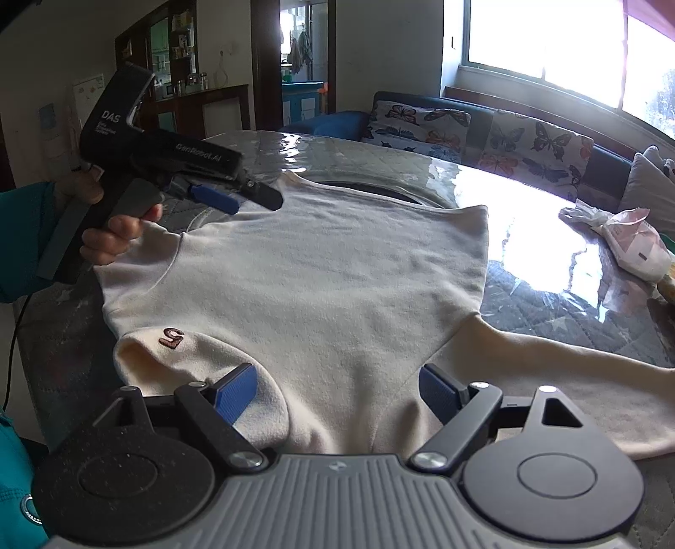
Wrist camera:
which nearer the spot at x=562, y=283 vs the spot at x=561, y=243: the spot at x=562, y=283
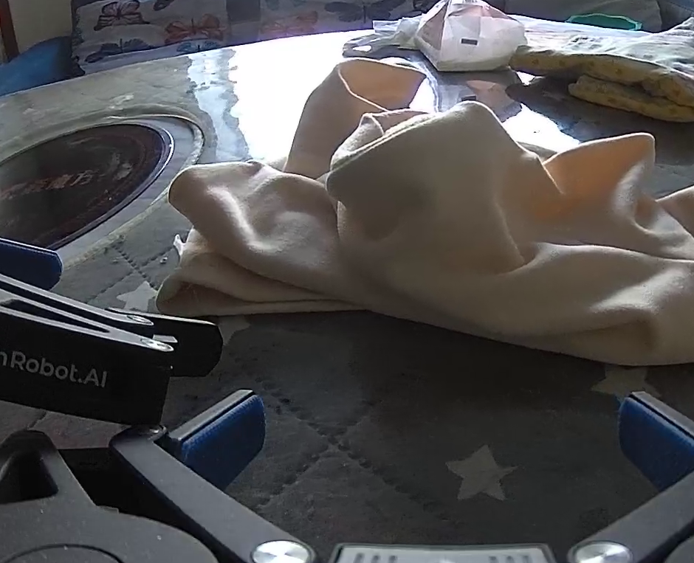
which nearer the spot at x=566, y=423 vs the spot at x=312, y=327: the spot at x=566, y=423
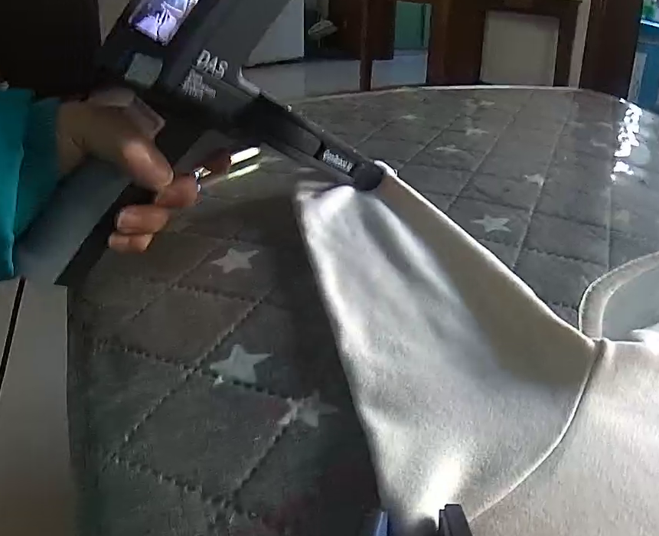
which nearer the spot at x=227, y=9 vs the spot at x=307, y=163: the spot at x=227, y=9
